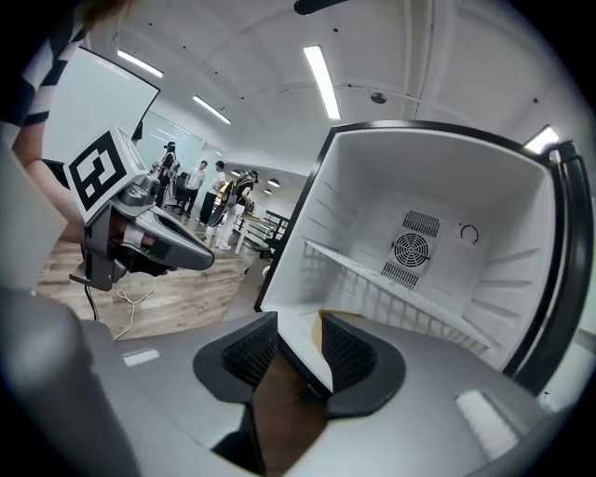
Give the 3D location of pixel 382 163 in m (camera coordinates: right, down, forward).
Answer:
(0.182, -0.167, 0.254)

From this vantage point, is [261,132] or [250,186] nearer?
[250,186]

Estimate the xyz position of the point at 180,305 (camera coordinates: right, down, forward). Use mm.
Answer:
(-1028, 563, 955)

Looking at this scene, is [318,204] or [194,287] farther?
[194,287]

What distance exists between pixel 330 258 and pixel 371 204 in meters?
0.197

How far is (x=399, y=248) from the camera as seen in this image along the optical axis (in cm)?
30.7

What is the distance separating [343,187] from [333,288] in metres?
0.287

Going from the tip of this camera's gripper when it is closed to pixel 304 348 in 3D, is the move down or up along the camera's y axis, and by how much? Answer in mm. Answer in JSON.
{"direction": "down", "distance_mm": 147}

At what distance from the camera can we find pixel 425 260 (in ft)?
0.860

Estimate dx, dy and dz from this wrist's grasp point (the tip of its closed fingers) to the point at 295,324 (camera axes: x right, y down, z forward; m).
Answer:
(0.003, 0.131, 0.175)

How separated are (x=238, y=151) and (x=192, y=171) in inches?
69.01

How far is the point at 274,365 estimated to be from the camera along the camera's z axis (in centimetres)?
21.1

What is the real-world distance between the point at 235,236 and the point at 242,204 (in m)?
1.399

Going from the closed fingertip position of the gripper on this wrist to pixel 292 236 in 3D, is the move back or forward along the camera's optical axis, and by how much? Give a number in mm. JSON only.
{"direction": "forward", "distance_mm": 170}

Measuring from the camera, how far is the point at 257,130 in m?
3.597

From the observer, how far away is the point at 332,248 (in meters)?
0.368

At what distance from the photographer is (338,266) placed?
1.331ft

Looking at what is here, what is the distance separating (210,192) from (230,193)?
1334 millimetres

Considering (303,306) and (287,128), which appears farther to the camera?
(287,128)

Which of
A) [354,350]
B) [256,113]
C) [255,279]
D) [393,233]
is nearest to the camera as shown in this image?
[354,350]

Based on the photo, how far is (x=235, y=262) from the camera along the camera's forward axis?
2301mm

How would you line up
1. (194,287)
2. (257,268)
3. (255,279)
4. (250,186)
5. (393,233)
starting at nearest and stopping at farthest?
1. (393,233)
2. (255,279)
3. (257,268)
4. (194,287)
5. (250,186)

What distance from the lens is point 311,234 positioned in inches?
11.90

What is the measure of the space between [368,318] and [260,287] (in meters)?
0.356

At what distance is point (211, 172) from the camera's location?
3.802 metres

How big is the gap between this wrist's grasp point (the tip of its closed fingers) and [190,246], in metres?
0.128

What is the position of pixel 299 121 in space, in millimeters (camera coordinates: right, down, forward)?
(44, -3091, 3006)
